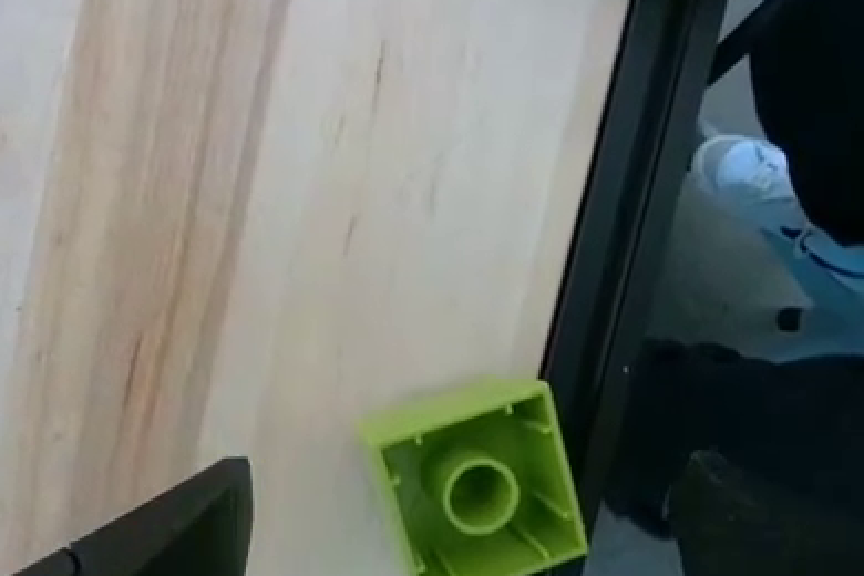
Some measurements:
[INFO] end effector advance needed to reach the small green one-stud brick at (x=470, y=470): 19 millimeters
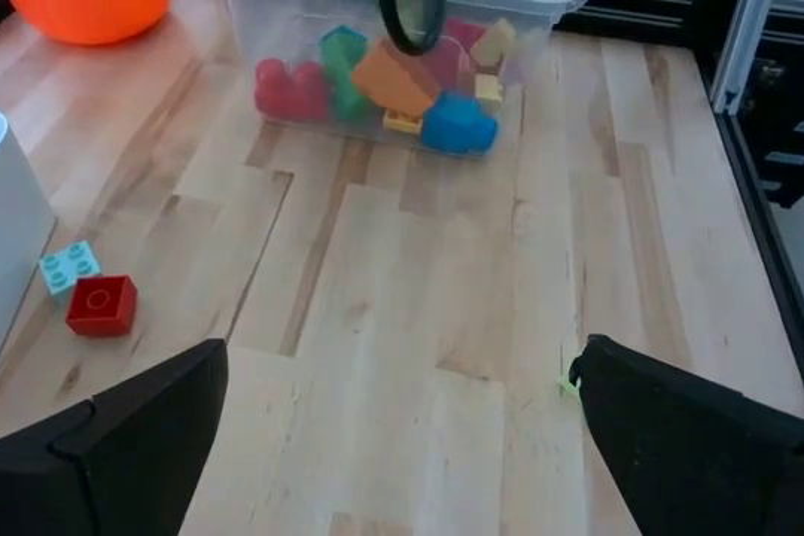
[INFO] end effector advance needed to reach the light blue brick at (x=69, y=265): 197 millimeters
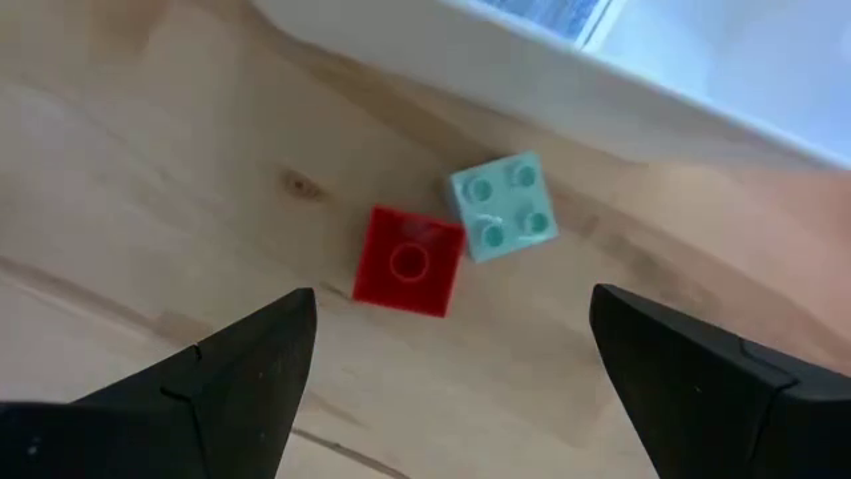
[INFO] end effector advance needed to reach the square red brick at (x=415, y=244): 40 millimeters
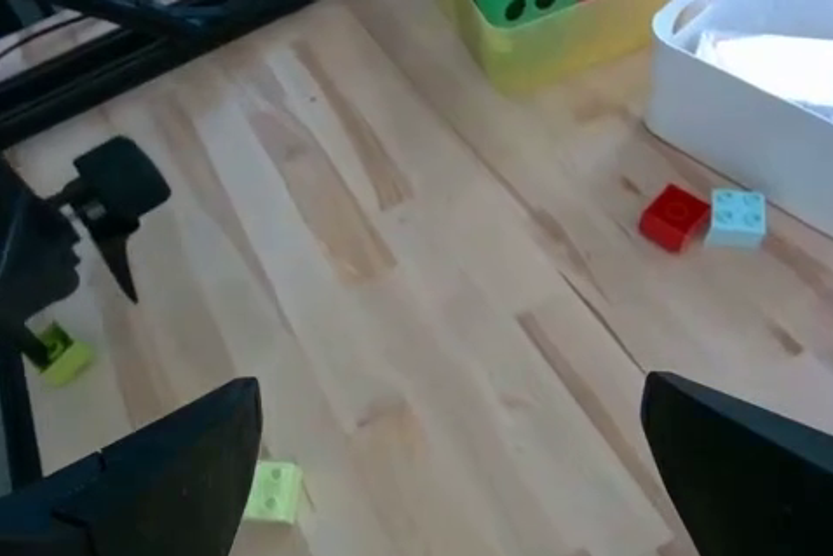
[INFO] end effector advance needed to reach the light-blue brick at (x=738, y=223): 259 millimeters
